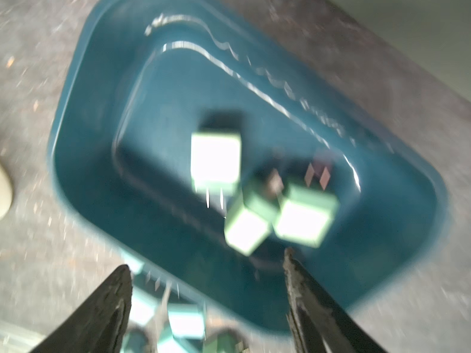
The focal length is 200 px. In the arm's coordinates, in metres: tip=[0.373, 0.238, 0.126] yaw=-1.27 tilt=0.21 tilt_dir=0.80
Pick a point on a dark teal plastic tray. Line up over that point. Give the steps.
Dark teal plastic tray: pixel (175, 69)
Where the gripper would land: (219, 191)
Gap right in the image ≈ -0.040 m
Gap up in the image ≈ 0.106 m
Image right, in the arm's axes = (cos(yaw), sin(yaw)) = (cos(-1.27), sin(-1.27)) = (0.296, -0.955)
Image up, in the arm's axes = (-sin(yaw), cos(yaw)) = (0.955, 0.296)
Move = gap right × image right + gap up × image up = -0.040 × (0.296, -0.955) + 0.106 × (0.955, 0.296) = (0.089, 0.070) m
Target = tip + move = (0.373, 0.238) + (0.089, 0.070) = (0.462, 0.308) m
Length of the move = √(0.089² + 0.070²) = 0.113 m
Lined up before moving (within 0.02 m)? 0.113 ≥ 0.02, so no
